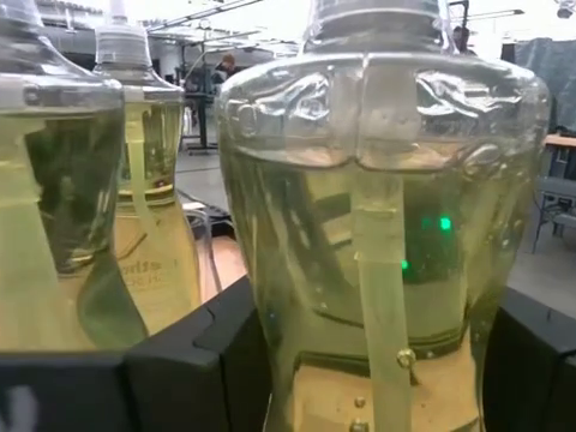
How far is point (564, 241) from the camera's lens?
2698mm

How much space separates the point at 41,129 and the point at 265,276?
0.07 m

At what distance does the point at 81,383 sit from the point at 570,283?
103.71 inches

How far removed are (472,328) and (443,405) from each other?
0.01 meters

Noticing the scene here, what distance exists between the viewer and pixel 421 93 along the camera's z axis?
2.46 inches

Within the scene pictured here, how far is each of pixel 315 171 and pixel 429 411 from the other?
4.8cm

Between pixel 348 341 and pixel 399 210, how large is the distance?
0.082ft

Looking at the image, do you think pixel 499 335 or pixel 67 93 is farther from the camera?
pixel 67 93

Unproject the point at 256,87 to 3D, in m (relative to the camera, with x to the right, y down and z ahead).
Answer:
(-0.006, -0.023, 0.070)

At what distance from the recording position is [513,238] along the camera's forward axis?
6.8cm

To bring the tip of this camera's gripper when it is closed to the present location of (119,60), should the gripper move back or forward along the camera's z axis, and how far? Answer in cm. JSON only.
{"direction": "forward", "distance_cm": 9.9}

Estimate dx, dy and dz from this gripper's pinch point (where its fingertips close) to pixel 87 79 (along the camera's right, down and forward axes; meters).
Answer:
(-0.075, -0.055, 0.002)

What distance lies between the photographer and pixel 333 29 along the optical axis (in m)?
0.08

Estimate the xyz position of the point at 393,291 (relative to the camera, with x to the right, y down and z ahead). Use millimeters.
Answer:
(18, 13, 65)

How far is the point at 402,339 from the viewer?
6.6cm

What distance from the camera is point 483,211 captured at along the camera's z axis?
0.07 m

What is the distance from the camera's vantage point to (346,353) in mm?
69

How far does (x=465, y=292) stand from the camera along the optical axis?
0.07m

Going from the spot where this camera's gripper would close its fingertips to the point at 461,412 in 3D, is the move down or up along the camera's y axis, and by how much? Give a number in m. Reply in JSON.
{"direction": "down", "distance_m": 0.020}

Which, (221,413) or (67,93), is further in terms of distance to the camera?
(67,93)

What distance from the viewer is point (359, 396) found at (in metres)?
0.07

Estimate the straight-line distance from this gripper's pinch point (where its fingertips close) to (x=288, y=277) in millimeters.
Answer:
42

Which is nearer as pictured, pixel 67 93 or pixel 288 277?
pixel 288 277

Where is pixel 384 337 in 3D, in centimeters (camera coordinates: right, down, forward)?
(1.7, 2.1, 6.7)
